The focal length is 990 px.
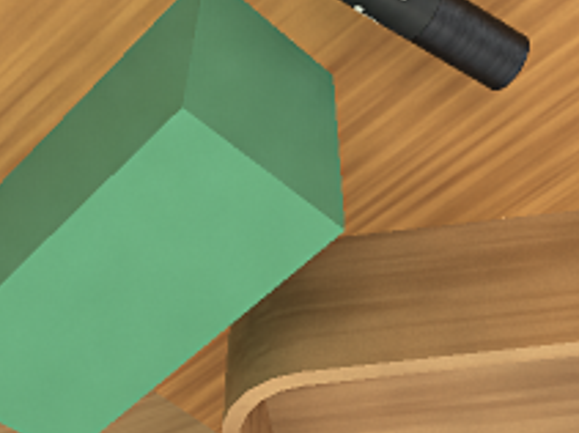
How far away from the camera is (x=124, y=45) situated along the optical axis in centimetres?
22.7

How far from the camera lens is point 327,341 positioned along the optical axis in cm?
23.0

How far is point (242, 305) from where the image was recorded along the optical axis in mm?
195

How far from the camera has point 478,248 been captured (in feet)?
0.816

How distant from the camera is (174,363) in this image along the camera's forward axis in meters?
0.205

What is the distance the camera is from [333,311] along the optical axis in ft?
0.781

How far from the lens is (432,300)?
0.774 ft

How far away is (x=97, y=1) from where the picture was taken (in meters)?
0.220
